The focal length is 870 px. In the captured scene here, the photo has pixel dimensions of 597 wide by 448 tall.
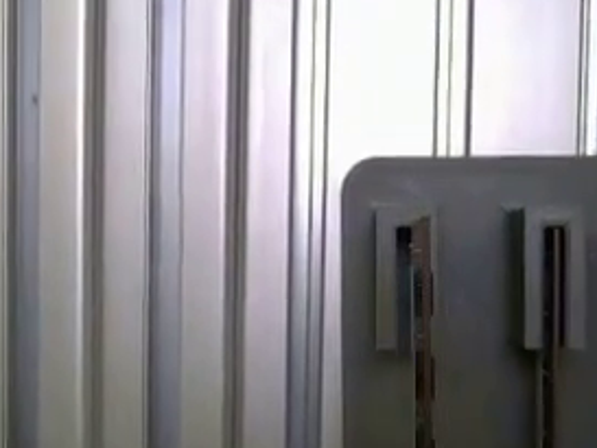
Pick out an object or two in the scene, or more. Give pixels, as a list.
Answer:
- ram (418, 387)

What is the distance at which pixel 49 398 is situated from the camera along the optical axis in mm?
241

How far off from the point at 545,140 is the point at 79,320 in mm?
136

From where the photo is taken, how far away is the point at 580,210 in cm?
20.5

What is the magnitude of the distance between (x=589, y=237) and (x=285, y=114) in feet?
0.288

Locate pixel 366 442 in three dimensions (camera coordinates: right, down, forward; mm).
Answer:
(18, 59, 228)

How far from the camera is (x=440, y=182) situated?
0.229 metres

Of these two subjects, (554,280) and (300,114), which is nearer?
(554,280)

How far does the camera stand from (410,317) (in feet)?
0.726

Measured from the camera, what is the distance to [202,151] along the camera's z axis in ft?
0.790

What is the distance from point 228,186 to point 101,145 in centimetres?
3.7

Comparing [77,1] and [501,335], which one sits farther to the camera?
[77,1]

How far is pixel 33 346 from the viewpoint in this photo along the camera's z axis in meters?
0.243

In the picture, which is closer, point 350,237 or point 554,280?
point 554,280

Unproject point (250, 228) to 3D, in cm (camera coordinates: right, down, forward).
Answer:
(-1.3, 0.2, 23.9)

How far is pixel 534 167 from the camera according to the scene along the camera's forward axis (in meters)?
0.228

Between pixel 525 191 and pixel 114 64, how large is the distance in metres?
0.116

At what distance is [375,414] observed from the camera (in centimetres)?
22.8
